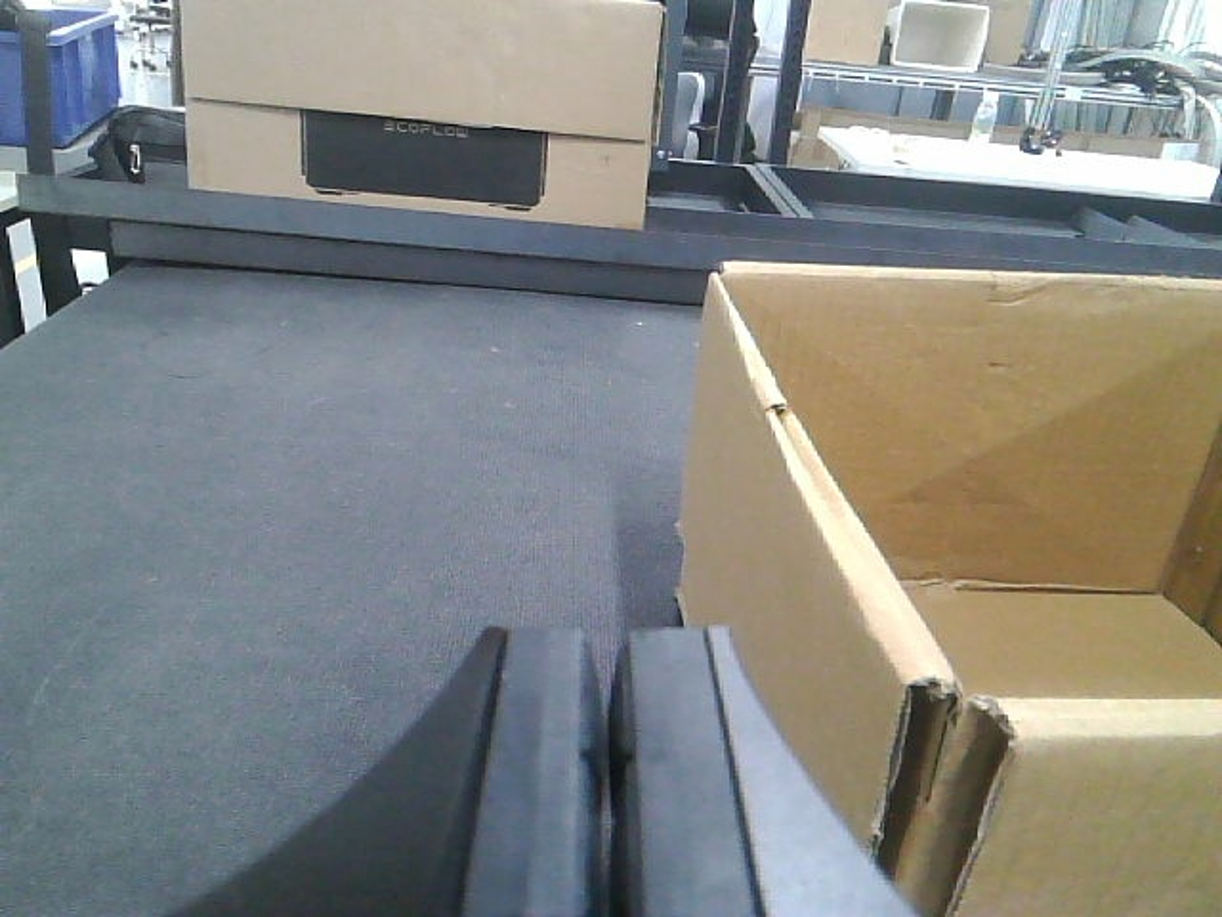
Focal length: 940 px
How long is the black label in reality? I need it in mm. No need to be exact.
246 millimetres
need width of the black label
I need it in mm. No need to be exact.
73 millimetres
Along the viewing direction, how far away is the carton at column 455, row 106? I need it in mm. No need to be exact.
958 millimetres
